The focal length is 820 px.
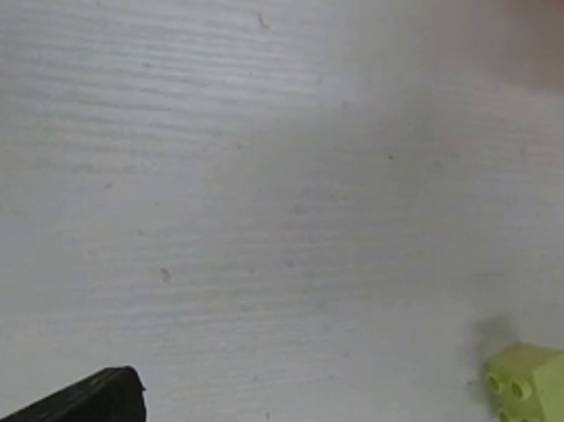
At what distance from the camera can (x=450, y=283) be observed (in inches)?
12.62

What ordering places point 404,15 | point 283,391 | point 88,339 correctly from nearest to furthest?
1. point 88,339
2. point 283,391
3. point 404,15

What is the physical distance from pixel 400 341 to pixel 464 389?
0.037 m

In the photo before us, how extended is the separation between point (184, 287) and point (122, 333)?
2.5 centimetres

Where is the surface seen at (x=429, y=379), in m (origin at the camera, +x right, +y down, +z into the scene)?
(0.058, 0.067, 0.316)

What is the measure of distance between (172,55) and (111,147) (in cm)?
3.7

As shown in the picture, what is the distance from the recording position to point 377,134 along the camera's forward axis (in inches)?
12.26

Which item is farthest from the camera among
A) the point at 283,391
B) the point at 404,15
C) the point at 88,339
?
the point at 404,15

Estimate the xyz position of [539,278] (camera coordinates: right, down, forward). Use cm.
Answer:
(10.9, 2.8, 33.6)

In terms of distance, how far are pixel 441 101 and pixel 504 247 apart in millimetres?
65

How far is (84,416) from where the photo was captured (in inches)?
5.19

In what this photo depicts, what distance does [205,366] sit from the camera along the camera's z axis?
0.939 ft

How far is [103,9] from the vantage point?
11.00 inches

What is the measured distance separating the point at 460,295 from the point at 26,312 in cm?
16.0

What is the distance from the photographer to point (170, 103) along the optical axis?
0.937ft

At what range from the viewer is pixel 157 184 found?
28.3cm

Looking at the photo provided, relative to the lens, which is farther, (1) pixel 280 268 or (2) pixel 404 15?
(2) pixel 404 15

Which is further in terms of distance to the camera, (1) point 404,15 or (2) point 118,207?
(1) point 404,15

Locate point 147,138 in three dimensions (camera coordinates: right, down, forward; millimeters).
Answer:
(-43, -23, 283)

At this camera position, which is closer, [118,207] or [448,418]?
[118,207]

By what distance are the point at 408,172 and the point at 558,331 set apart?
100 millimetres

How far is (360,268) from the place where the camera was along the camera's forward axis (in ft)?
1.009

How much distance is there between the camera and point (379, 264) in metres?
0.310
